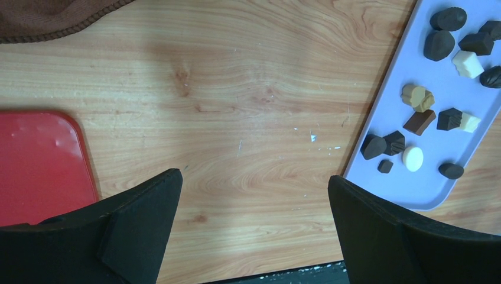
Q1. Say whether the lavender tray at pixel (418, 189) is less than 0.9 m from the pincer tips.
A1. yes

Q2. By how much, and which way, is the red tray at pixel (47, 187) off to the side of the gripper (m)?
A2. left: 0.21

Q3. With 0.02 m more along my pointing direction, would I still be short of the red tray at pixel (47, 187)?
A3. yes

